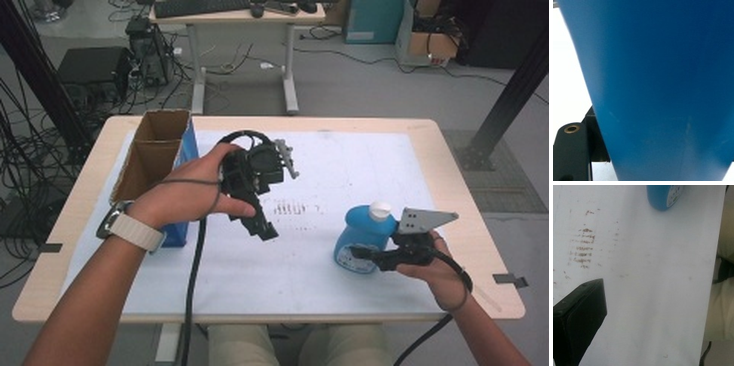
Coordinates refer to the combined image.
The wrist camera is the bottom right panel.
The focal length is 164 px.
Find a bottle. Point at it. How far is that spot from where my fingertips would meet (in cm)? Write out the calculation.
Where the fingertips would meet: pixel (673, 285), depth ~ 11.2 cm
Bottle: pixel (665, 194), depth ~ 23.9 cm
Ahead = object depth - fingertip depth = 23.9 - 11.2 = 12.7 cm
Right of the fingertips ~ 0.0 cm
Down from the fingertips ~ -12.6 cm
Total distance = sqrt(ahead**2 + right**2 + down**2) = sqrt(12.7**2 + 0.0**2 + (-12.6)**2) = 17.9 cm
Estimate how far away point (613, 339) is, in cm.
29.1
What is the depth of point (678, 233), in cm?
29.8
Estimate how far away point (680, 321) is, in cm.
29.3
